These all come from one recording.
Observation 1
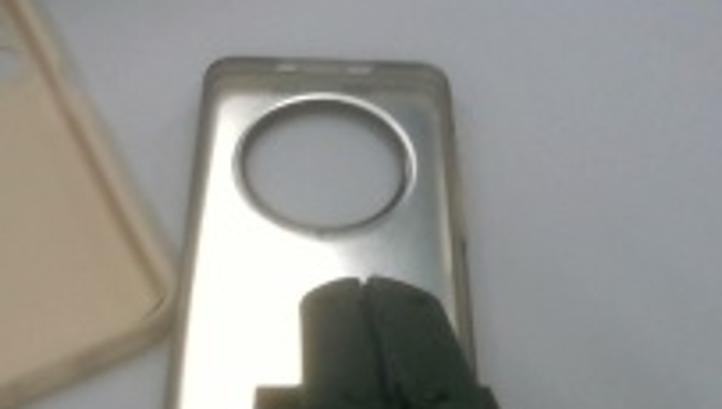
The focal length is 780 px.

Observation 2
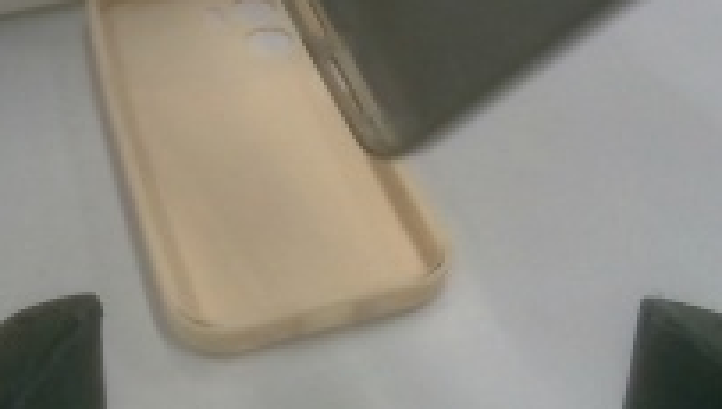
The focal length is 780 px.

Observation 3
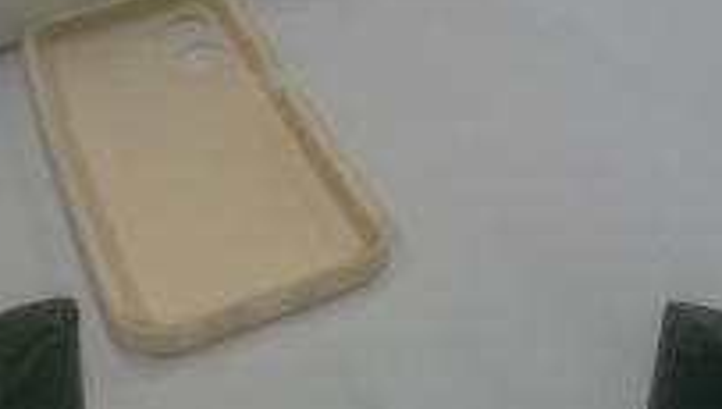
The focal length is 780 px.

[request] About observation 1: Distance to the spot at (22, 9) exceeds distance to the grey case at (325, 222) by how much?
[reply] 39mm.
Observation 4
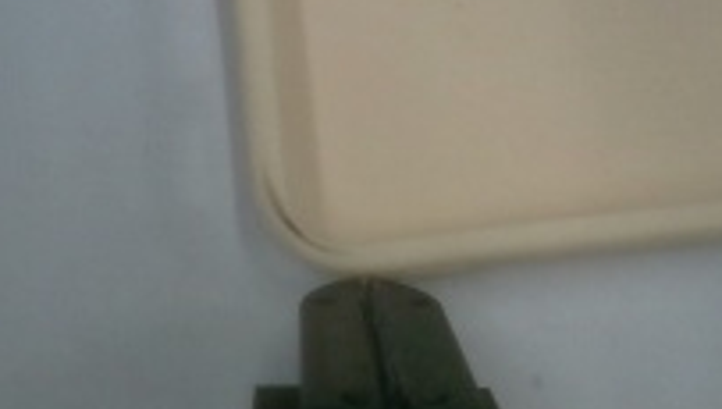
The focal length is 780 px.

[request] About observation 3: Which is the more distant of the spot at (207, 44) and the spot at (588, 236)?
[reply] The spot at (207, 44).
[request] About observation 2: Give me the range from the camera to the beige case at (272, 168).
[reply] 248mm.
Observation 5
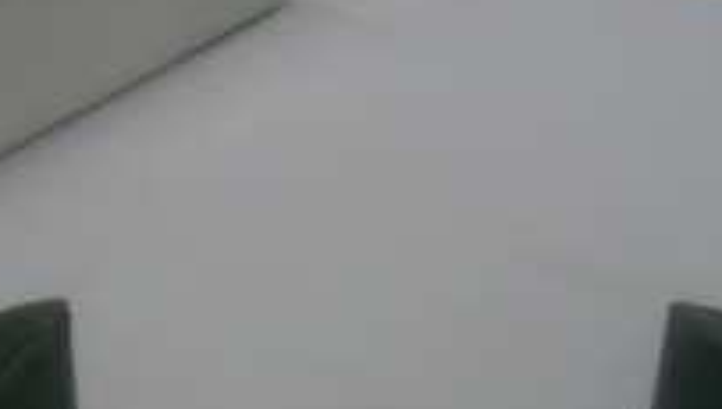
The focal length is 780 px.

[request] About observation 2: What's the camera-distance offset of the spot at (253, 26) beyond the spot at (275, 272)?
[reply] 75mm.
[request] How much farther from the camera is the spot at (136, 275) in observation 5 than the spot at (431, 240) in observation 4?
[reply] 190mm.
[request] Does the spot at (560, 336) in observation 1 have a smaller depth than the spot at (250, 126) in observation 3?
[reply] Yes.
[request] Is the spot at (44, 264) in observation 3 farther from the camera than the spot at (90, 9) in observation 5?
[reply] No.
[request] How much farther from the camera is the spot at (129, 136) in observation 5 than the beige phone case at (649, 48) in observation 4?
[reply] 256mm.
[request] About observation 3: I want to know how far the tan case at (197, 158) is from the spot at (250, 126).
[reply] 22mm.
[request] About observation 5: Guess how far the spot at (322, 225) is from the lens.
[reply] 299mm.
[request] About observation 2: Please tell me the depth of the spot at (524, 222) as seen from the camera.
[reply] 243mm.
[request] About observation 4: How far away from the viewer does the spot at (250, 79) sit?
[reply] 102mm.
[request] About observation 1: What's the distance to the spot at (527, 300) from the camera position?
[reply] 225mm.
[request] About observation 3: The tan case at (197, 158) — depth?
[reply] 256mm.
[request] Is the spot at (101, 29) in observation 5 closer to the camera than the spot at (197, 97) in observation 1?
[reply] No.
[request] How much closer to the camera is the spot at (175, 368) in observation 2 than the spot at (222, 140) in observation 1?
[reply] 54mm.
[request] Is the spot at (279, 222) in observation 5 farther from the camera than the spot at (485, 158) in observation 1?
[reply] Yes.
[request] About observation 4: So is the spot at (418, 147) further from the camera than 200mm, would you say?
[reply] No.
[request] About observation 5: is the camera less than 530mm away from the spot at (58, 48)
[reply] Yes.
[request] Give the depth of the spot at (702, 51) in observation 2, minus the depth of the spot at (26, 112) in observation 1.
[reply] 60mm.
